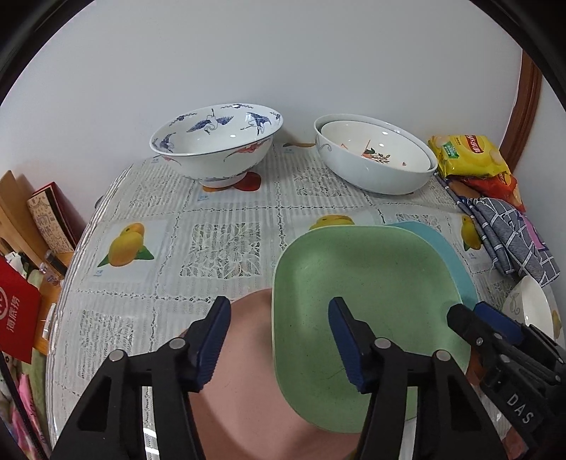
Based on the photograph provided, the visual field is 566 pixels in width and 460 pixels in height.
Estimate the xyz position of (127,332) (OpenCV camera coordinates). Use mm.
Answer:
(-144, 82, 157)

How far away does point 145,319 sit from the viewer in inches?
6.60

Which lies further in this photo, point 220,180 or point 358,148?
point 358,148

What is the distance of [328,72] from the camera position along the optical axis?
0.889 feet

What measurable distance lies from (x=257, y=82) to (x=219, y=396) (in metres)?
0.411

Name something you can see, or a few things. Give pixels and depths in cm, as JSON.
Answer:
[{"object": "pink plate", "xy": [244, 382], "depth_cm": 13.9}, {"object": "blue square plate", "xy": [442, 248], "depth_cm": 19.8}, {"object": "blue-and-white crane bowl", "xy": [215, 142], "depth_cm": 31.7}, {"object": "green square plate", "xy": [371, 301], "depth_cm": 15.0}]

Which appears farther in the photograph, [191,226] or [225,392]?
[191,226]

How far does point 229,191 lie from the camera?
11.01 inches

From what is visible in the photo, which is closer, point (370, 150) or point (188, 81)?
point (188, 81)

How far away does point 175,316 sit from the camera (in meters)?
0.172

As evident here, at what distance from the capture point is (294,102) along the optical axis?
1.033 ft

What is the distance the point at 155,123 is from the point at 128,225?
0.691 feet

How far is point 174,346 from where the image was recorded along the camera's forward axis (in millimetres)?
72

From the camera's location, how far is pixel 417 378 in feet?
0.191

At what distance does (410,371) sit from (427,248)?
0.395ft

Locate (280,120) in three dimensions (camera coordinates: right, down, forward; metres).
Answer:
(0.001, -0.162, 0.247)

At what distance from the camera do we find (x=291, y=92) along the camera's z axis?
0.301m

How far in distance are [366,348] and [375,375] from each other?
1.2 cm
